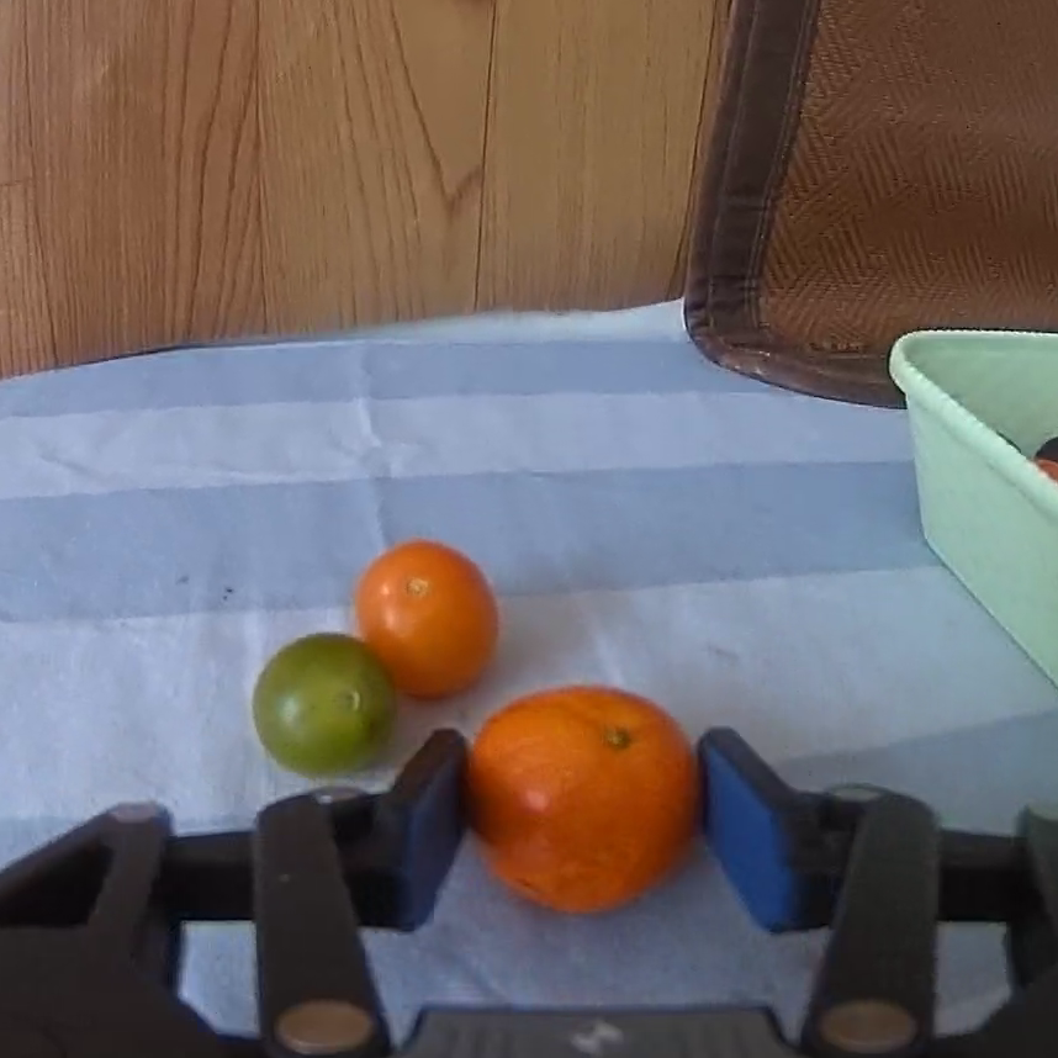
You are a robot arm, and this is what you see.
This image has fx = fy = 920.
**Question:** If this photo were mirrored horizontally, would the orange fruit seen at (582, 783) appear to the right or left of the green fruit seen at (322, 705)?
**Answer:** Left.

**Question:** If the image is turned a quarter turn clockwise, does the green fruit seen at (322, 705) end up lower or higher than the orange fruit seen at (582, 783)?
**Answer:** Higher.

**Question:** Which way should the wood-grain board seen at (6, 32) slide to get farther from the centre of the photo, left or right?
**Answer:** Left.

